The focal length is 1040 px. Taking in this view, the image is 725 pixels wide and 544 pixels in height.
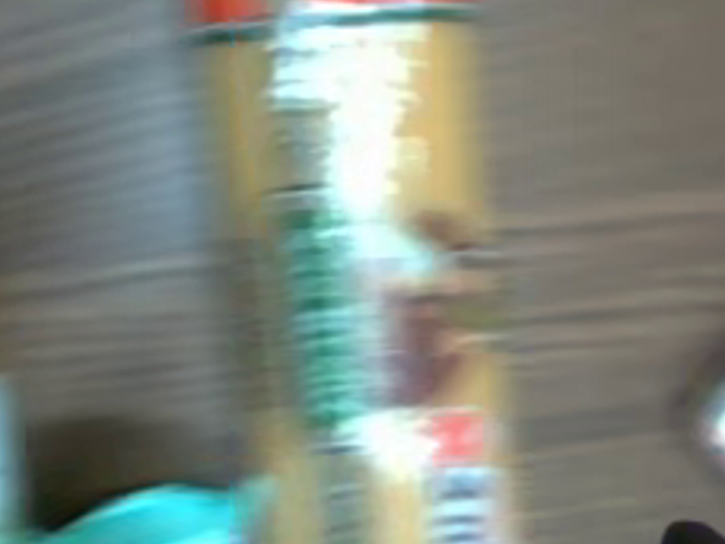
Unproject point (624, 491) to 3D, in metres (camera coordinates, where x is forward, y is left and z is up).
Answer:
(0.381, -0.090, -0.077)

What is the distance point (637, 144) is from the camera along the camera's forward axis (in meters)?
0.373

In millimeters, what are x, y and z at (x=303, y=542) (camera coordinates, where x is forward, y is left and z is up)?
(329, 19, -84)

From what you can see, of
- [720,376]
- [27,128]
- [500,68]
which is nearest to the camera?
[27,128]

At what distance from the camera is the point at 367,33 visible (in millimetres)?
314

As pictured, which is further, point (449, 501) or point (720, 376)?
point (720, 376)

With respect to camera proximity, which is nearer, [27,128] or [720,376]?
[27,128]

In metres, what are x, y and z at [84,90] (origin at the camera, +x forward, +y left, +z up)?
(0.324, 0.090, 0.059)

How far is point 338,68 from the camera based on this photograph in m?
0.313

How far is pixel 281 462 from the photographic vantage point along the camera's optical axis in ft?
1.081

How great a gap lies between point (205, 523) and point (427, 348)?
8.7 cm

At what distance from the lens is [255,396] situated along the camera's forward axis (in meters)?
0.335

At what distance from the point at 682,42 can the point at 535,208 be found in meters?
0.079

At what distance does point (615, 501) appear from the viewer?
38.0 centimetres

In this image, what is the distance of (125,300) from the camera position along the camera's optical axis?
0.333m

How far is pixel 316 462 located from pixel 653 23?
192 mm

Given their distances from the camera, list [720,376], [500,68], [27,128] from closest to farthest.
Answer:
[27,128]
[500,68]
[720,376]

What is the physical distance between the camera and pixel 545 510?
1.227ft

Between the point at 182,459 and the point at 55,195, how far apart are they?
9.6 cm

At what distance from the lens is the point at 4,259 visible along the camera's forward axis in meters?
0.322

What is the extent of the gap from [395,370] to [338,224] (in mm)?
47

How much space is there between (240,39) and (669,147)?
0.159 m
